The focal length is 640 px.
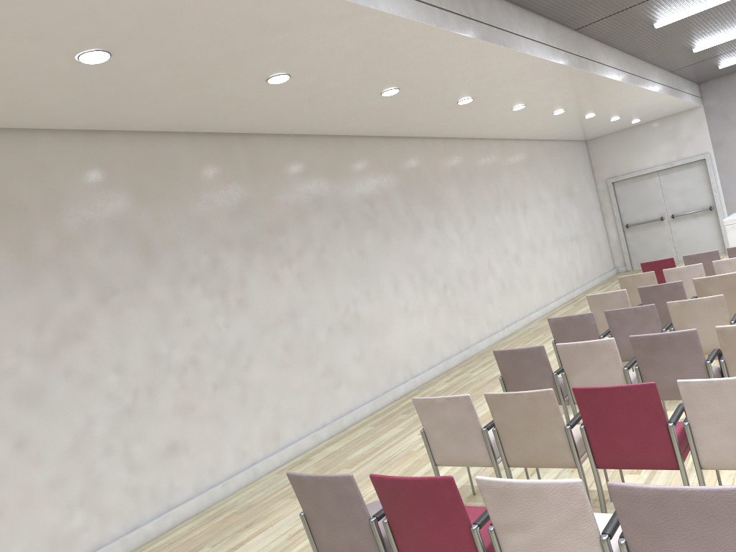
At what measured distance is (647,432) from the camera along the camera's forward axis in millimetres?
3408

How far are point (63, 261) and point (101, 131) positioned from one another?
1261 mm

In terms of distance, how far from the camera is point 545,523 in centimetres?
247

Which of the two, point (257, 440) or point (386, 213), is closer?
point (257, 440)

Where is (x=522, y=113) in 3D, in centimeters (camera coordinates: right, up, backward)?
(243, 255, -998)

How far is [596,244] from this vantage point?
15678mm

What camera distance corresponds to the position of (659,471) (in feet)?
14.2

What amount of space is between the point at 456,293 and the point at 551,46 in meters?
4.09

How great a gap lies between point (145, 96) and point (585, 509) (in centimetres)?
432

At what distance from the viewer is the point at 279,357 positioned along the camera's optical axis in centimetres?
686

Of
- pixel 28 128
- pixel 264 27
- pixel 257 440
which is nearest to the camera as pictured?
pixel 264 27

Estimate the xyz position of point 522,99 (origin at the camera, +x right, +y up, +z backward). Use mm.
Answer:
(2141, 2447, -8810)

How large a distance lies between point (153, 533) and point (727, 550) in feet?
15.0

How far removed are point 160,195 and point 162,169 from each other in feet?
0.87

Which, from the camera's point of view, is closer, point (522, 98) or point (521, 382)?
point (521, 382)

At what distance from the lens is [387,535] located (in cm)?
317

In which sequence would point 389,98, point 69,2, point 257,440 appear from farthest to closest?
1. point 389,98
2. point 257,440
3. point 69,2

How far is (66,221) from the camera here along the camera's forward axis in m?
5.27

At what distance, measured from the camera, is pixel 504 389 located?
5287mm

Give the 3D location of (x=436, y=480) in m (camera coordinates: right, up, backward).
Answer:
(0.29, -0.87, -2.70)

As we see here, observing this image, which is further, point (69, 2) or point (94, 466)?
point (94, 466)

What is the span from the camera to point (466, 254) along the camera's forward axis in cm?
1046

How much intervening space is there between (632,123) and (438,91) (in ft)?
31.3
